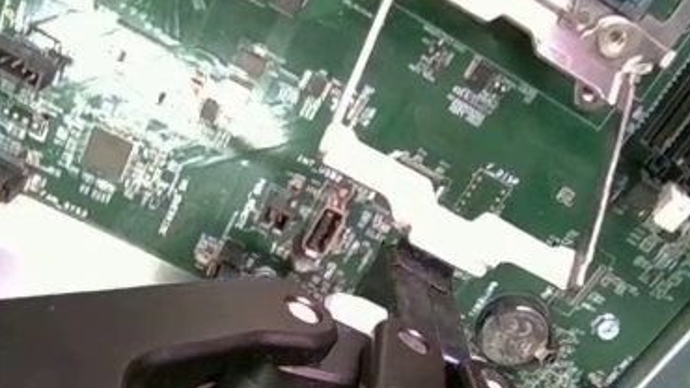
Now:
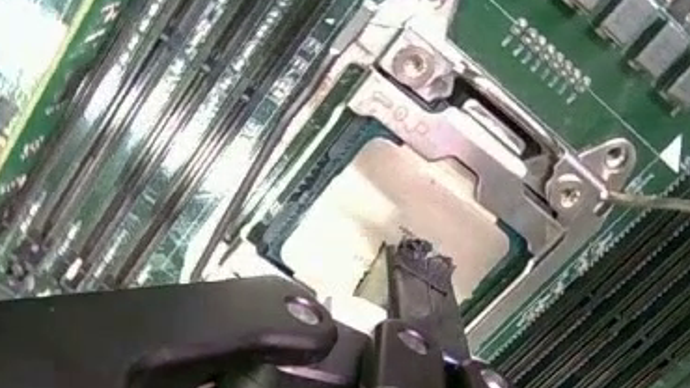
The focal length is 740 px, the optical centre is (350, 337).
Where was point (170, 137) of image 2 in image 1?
out of view
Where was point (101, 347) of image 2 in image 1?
on the gripper
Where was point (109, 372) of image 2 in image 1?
on the gripper
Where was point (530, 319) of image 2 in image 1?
out of view
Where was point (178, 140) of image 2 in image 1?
out of view
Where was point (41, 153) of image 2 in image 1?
out of view
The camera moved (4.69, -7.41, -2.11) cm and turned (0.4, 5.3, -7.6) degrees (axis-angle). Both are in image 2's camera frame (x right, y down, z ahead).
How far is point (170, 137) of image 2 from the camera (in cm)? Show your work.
Match in image 1: out of view, so can't triangulate
Depth ≈ 16.5 cm
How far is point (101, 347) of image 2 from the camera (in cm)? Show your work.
Match in image 1: it moves with the camera, so can't triangulate
Depth ≈ 8.4 cm
